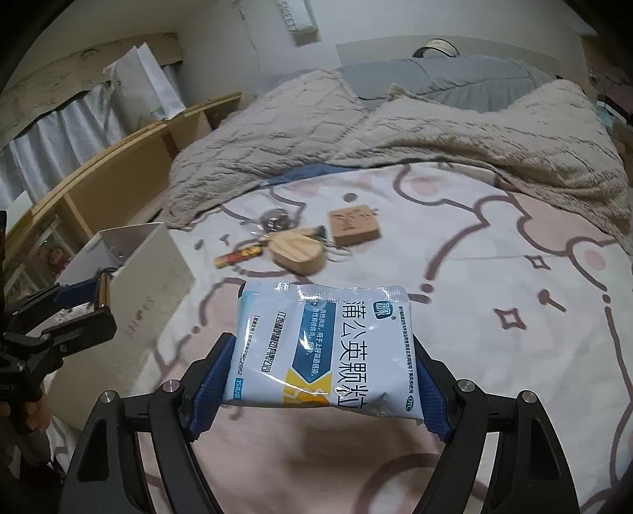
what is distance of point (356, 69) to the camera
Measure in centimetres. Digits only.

63.4

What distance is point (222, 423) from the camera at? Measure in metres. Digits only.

0.181

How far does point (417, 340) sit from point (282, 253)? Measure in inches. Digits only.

9.4

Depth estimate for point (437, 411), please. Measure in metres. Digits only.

0.067

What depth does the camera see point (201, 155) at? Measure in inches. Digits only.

22.4

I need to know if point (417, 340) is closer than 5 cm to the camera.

No.

